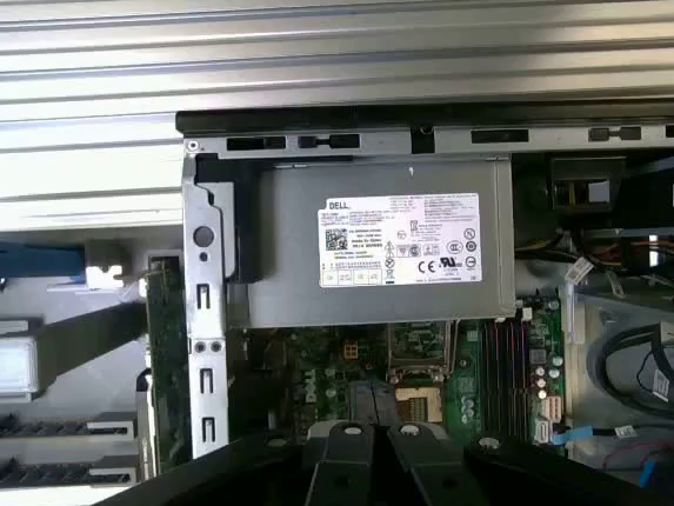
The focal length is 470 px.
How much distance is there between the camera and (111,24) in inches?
14.81

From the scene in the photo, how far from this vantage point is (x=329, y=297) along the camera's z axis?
223 millimetres

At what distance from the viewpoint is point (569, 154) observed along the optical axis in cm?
22.1

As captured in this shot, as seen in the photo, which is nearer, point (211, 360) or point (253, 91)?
point (211, 360)

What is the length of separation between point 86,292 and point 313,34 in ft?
0.91

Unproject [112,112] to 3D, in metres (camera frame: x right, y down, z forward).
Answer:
(-0.183, -0.115, 0.377)

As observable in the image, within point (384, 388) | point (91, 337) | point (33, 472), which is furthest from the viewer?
point (33, 472)

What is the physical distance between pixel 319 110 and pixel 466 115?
6.8cm

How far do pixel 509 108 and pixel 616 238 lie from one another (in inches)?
7.70

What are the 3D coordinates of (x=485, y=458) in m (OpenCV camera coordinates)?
(0.033, 0.045, 0.101)

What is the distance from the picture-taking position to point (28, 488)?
1.204 ft

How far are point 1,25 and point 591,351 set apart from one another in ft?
1.81

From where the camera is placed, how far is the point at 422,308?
0.734ft

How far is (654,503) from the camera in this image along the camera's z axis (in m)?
0.08

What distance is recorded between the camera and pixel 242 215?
0.21 metres

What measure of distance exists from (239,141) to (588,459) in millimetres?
379

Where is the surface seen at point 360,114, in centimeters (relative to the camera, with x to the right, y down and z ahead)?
(1.1, -6.3, 21.3)

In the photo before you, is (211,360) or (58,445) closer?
(211,360)

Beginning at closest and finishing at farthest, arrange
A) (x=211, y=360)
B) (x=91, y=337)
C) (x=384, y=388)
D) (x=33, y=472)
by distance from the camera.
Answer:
(x=384, y=388) → (x=211, y=360) → (x=91, y=337) → (x=33, y=472)

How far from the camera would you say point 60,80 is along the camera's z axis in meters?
0.38

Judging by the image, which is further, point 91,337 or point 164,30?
point 164,30

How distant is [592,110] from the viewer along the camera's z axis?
213 mm

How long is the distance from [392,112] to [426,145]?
0.86 inches
